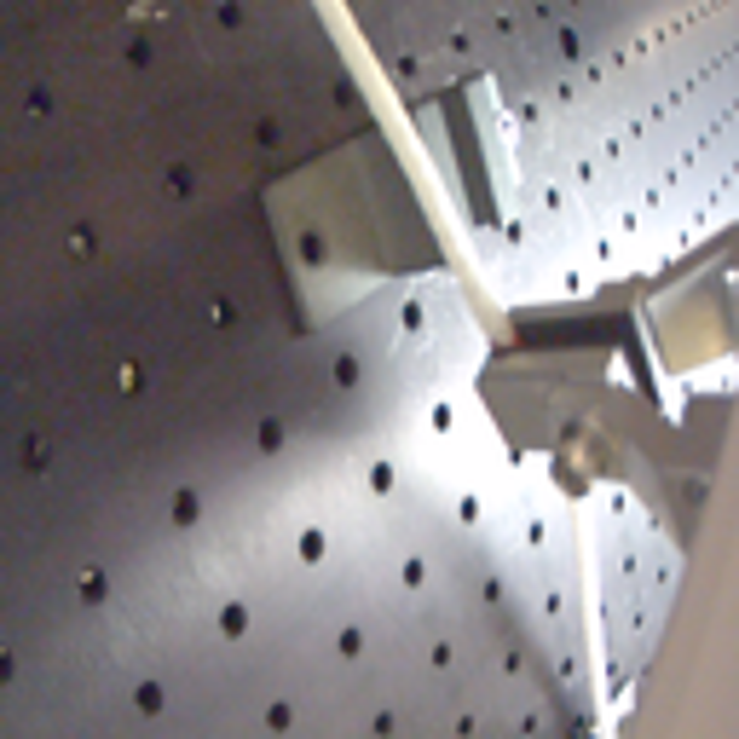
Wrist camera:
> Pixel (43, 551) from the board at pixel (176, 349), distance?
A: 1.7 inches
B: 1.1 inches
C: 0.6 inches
A
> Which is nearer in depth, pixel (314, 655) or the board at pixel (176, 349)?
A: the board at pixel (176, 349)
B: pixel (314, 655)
A
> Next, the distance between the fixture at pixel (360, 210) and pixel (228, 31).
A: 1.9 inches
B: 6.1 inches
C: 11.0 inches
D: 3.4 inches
A
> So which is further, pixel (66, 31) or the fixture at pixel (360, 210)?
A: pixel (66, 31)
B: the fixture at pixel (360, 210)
B
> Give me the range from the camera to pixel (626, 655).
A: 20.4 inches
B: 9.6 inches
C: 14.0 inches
B
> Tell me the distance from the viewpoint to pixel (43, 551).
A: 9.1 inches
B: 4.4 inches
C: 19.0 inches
B
